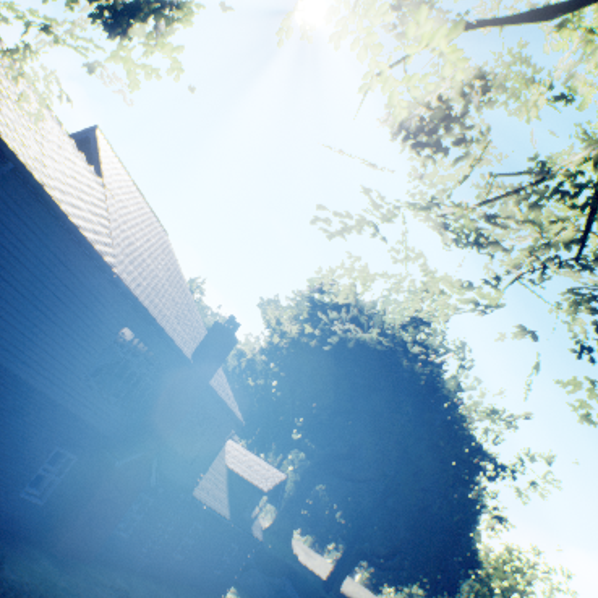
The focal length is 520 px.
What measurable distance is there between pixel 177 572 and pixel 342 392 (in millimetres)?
28777

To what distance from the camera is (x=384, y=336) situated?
50403 millimetres

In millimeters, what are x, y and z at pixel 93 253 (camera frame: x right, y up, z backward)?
(-4868, 1054, -11730)

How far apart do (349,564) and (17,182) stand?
223ft

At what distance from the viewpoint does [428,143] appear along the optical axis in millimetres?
5588

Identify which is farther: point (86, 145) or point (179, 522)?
point (179, 522)

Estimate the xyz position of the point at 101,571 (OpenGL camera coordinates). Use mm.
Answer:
(-6257, -8668, -15333)

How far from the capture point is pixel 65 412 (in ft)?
43.1

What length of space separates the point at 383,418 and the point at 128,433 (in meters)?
35.2

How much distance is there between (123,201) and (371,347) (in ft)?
117

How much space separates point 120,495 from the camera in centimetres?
1541

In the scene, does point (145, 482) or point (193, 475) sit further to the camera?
point (193, 475)

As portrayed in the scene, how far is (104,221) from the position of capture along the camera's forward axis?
1352 cm

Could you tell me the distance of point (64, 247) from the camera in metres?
11.5

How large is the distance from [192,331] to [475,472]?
109 feet

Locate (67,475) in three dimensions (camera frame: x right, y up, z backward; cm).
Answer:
(-669, -513, -1396)

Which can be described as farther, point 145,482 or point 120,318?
point 145,482

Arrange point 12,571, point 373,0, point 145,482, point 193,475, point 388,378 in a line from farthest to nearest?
1. point 388,378
2. point 193,475
3. point 145,482
4. point 12,571
5. point 373,0

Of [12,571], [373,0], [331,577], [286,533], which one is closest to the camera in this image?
[373,0]

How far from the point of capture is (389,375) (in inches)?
1957

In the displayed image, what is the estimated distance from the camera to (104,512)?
15.0 metres

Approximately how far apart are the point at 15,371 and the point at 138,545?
33.6 feet

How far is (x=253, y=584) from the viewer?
35858mm
